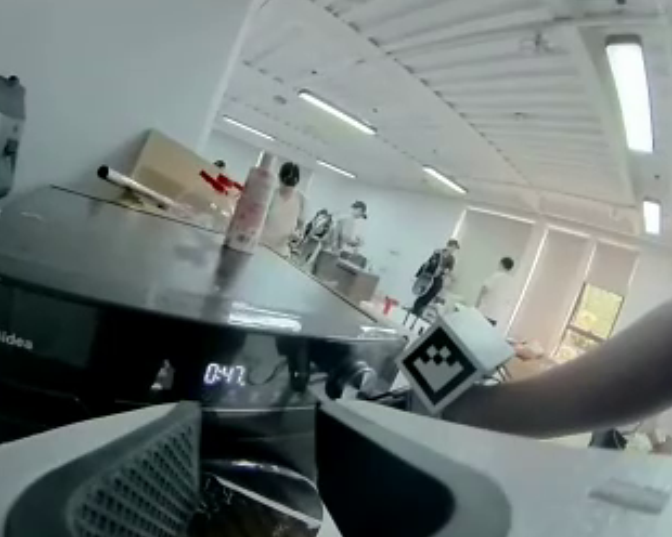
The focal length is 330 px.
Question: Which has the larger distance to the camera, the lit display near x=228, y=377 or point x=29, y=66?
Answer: point x=29, y=66

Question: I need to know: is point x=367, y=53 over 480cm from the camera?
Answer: No

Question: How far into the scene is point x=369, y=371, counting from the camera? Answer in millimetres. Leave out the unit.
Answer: 427

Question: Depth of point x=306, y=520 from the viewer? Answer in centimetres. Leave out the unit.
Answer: 40.4

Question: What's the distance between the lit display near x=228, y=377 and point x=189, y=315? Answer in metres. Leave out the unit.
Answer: 0.080

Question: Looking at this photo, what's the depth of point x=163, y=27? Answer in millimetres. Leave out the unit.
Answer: 1199

